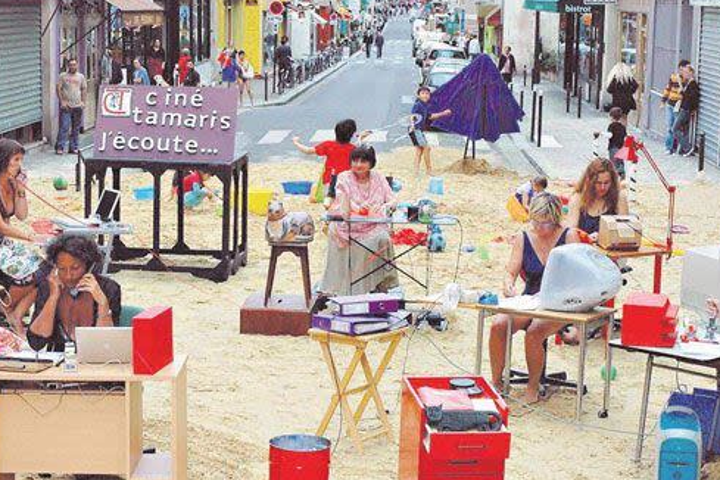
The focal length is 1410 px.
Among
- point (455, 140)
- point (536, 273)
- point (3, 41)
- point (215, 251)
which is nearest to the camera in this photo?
point (536, 273)

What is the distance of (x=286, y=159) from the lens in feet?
80.0

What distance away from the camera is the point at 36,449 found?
7.27 metres

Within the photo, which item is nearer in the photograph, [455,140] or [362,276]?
[362,276]

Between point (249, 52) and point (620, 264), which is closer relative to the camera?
point (620, 264)

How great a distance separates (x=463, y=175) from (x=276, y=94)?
19909 mm

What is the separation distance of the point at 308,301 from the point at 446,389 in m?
3.88

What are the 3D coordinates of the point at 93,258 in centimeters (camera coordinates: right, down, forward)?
(-154, 11, 819)

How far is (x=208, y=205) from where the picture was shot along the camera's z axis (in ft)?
60.3

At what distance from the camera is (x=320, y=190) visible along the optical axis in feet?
61.3

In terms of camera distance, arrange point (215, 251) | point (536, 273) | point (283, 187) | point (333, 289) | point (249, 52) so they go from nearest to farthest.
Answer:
1. point (536, 273)
2. point (333, 289)
3. point (215, 251)
4. point (283, 187)
5. point (249, 52)

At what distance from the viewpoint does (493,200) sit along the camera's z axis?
19.7 m

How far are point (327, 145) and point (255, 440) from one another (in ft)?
27.1

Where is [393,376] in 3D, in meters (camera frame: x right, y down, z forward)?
(0.25, 1.01, 10.48)

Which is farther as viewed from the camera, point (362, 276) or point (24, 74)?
point (24, 74)

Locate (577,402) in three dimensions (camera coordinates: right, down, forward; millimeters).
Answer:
(1434, 1070, 9303)

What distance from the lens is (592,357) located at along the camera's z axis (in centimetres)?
1133

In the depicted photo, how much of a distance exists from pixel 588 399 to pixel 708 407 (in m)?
1.55

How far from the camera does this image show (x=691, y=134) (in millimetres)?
27098

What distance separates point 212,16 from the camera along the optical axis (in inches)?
1978

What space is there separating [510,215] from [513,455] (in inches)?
372

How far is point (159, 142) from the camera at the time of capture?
13.6 m

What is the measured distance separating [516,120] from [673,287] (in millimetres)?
9573
